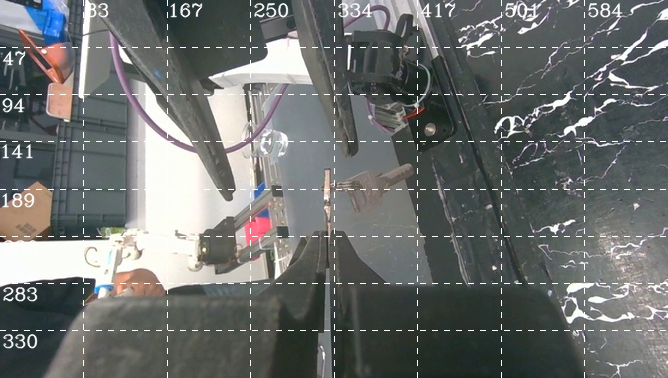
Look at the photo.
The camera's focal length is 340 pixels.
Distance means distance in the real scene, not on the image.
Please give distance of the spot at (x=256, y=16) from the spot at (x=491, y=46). 39.1 centimeters or so.
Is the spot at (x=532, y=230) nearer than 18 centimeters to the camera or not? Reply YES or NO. NO
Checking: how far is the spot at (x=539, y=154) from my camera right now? 39.2 centimeters, roughly.
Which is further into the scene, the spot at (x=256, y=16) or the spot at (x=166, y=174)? The spot at (x=166, y=174), it's more distant.
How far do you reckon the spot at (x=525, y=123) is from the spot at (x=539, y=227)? 12.4 centimeters or so.
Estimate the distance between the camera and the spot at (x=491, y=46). It's about 44.4 centimeters away.
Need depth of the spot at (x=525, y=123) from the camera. That's 40.6 centimeters.
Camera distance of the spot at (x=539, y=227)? I'd say 38.6 centimeters.
